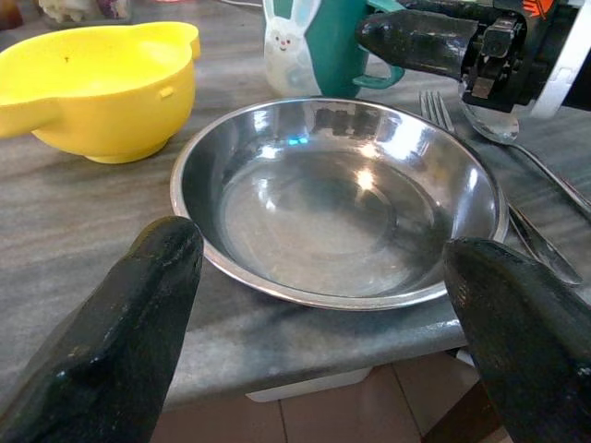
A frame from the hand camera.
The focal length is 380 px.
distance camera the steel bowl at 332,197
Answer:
22.1 cm
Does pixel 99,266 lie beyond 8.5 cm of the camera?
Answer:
Yes
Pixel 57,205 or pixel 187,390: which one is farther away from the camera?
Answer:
Pixel 57,205
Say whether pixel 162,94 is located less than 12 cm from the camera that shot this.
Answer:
No
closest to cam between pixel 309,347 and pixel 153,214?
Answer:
Pixel 309,347
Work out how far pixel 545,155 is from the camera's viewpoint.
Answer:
26.9 cm
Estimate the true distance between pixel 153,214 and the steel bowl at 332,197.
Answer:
10.1 cm
